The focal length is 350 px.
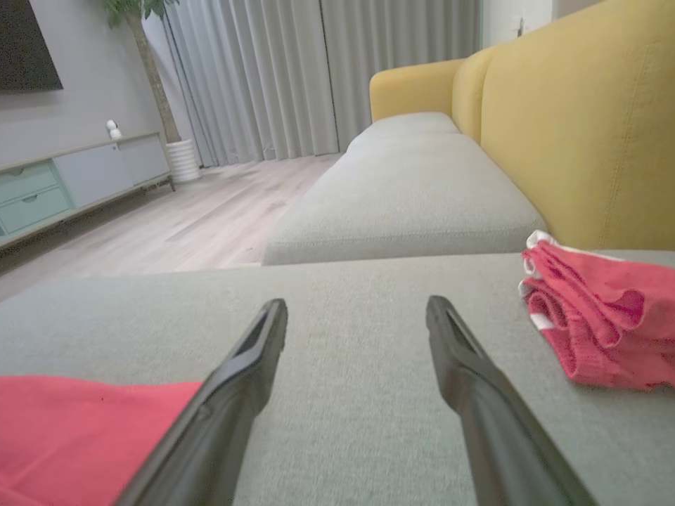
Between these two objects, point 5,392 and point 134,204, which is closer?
point 5,392

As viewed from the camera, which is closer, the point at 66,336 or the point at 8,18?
the point at 66,336

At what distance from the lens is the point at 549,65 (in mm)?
698

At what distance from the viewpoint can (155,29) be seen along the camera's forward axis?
11.487 feet

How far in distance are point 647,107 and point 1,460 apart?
2.358 ft

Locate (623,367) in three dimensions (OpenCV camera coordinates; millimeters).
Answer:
(183, 73, 205)

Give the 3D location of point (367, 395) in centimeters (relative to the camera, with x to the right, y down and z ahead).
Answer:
(2.1, 10.2, 23.9)

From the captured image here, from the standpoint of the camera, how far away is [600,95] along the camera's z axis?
0.490 m

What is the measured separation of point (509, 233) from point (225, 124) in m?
3.996

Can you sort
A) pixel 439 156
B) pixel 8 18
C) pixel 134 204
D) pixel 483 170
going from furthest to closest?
pixel 134 204 > pixel 8 18 > pixel 439 156 > pixel 483 170

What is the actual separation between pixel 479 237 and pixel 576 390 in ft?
1.370

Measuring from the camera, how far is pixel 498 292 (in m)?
0.336

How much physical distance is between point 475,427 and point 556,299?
22.8 cm

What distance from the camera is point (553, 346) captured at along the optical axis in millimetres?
252

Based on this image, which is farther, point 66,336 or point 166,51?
point 166,51

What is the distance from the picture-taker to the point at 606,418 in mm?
196

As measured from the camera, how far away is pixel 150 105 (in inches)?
134.59

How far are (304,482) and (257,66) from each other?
4.097m

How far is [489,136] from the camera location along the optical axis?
4.223 feet

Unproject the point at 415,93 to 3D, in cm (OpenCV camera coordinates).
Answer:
(58.4, -119.7, 266.5)

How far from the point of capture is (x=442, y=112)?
2.468 metres

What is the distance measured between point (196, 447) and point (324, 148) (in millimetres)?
4028

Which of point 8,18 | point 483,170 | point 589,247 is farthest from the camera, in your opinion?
point 8,18
